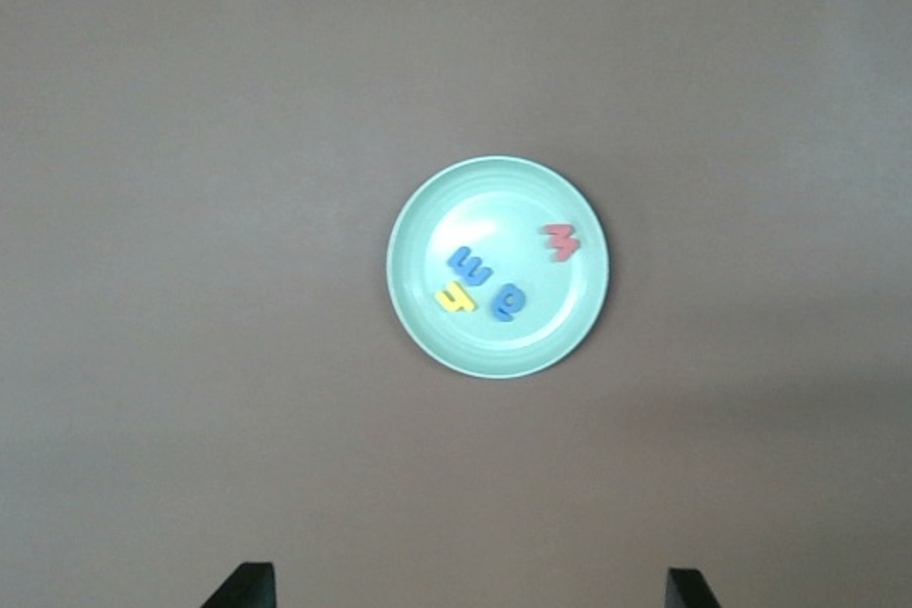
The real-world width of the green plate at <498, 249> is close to 8 inches.
